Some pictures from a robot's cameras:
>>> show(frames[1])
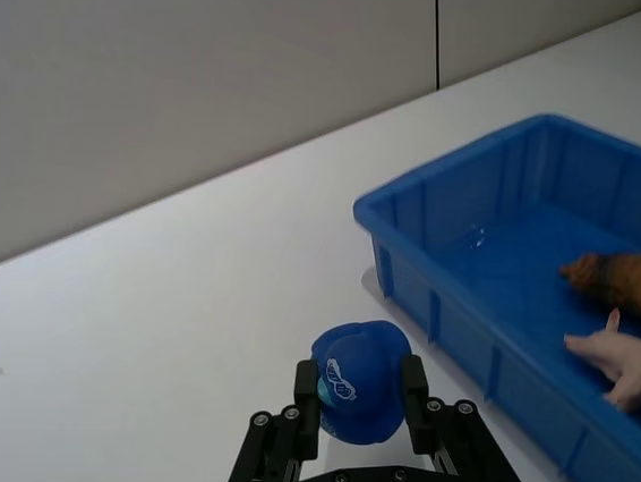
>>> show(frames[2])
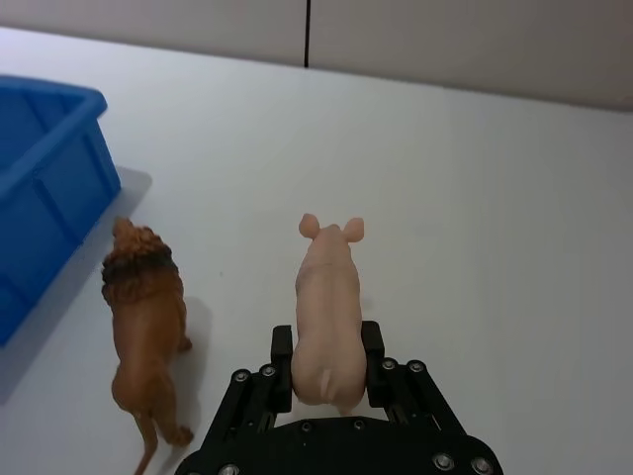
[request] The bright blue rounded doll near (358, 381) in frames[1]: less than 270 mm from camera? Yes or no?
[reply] yes
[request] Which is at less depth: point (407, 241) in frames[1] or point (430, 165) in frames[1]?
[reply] I'd say point (407, 241) in frames[1].
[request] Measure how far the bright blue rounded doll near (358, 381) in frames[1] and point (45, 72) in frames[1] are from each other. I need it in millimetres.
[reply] The distance is about 339 mm.
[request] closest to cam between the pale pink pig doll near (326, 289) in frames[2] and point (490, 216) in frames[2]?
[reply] The pale pink pig doll near (326, 289) in frames[2] is in front.
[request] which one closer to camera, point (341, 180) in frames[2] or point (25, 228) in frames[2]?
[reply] Point (25, 228) in frames[2] is closer.
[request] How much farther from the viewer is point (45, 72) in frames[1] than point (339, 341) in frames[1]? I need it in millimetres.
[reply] By about 170 mm.
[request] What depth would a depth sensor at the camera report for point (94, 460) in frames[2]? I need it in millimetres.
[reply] It's roughly 169 mm from the lens.
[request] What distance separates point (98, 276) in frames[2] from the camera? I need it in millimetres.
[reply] 233 mm.
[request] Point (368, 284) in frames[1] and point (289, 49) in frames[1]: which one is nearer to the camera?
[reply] Point (368, 284) in frames[1], I think.
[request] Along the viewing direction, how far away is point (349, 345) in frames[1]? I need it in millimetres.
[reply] It's about 169 mm away.
